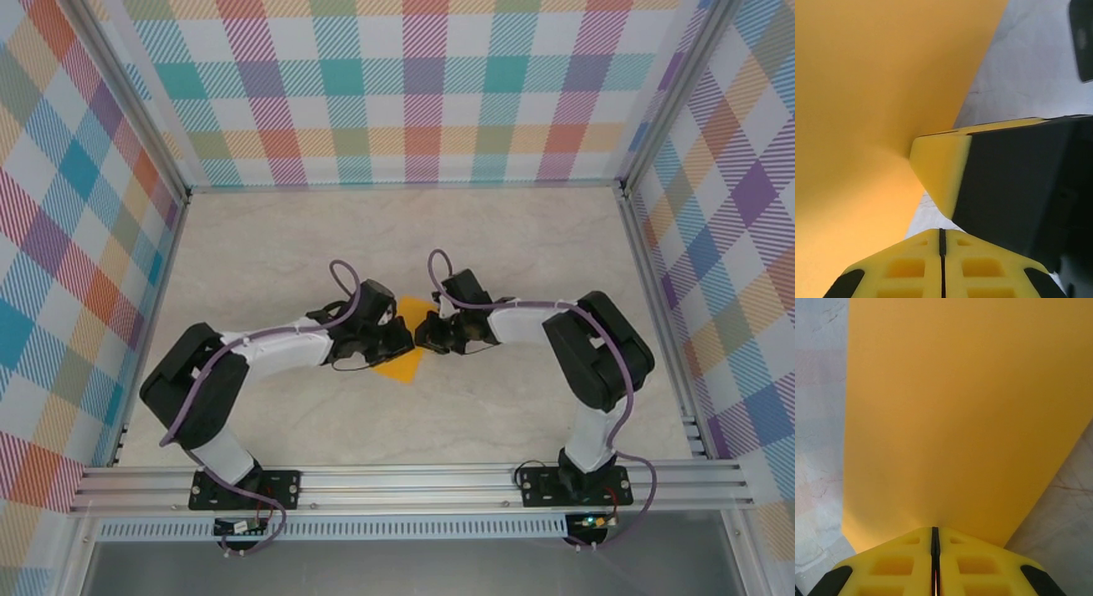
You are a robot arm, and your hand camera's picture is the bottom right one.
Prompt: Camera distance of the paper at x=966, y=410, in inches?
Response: It's about 3.0 inches away.

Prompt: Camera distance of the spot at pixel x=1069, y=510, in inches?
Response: It's about 2.6 inches away.

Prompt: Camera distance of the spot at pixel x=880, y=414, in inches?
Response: It's about 4.1 inches away.

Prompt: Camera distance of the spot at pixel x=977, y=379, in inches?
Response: It's about 2.8 inches away.

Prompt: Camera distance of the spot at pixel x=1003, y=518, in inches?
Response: It's about 3.1 inches away.

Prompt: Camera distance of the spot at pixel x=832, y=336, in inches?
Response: It's about 4.5 inches away.

